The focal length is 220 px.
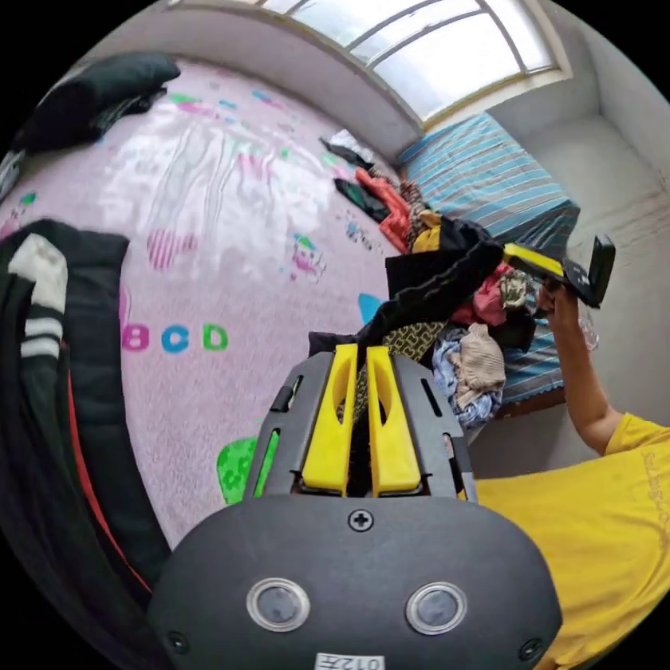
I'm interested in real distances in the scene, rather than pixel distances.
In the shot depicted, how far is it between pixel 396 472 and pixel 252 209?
656 mm

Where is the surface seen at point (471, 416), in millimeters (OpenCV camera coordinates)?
(563, 332, 771)

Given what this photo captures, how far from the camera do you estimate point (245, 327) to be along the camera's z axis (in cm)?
41.5

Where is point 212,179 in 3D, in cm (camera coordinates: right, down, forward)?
(-33.2, -41.7, 46.7)

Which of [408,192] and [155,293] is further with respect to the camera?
[408,192]

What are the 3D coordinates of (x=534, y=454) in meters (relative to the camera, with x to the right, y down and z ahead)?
(1.944, 1.146, 1.426)

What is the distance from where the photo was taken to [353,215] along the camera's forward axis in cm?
90.4

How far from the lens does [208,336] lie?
0.360 meters

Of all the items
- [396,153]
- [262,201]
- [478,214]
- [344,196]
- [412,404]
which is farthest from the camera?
[396,153]

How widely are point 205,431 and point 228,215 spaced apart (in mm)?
475

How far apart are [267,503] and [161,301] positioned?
40.8 centimetres

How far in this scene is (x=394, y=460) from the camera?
63 mm

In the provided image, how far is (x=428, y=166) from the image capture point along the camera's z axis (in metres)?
1.696

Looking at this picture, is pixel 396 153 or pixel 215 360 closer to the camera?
pixel 215 360

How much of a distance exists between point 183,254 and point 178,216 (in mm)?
101

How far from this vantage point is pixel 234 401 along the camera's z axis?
0.349m

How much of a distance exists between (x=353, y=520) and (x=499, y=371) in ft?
3.875

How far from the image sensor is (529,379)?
114.3cm

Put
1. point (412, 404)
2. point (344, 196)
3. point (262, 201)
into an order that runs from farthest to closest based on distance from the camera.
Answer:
point (344, 196)
point (262, 201)
point (412, 404)

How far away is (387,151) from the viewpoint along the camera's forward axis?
1.911 m

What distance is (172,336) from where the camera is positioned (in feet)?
1.045

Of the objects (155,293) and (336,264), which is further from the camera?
(336,264)

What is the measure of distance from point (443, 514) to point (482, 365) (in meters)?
1.053
